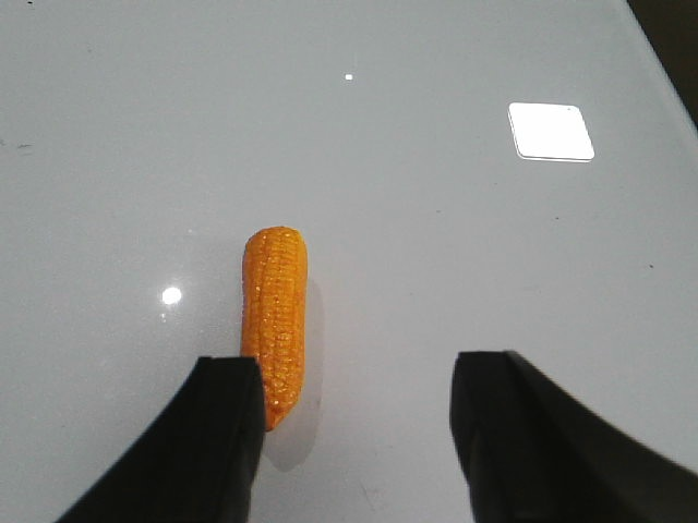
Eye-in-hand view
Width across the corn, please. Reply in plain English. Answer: The corn has a width of 38mm.
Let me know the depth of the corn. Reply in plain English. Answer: The depth of the corn is 349mm.
